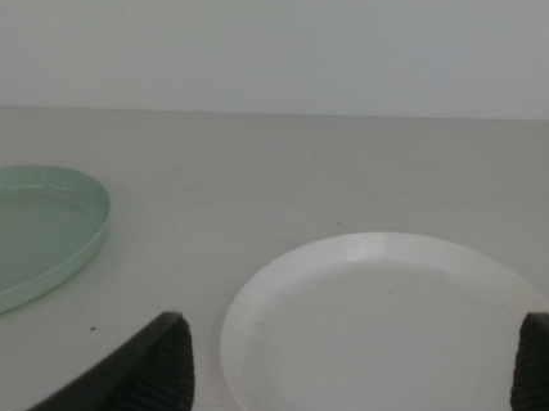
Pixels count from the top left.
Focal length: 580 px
The difference in camera distance, the surface at (154,154) minus the surface at (409,287), is 20.3 cm.
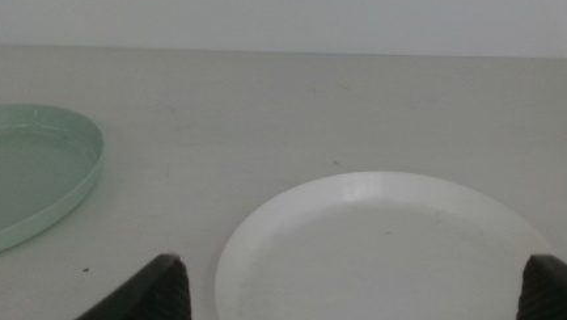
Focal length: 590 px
The difference in camera distance, the surface at (496,42) minus the surface at (394,274), is 27.6 cm.
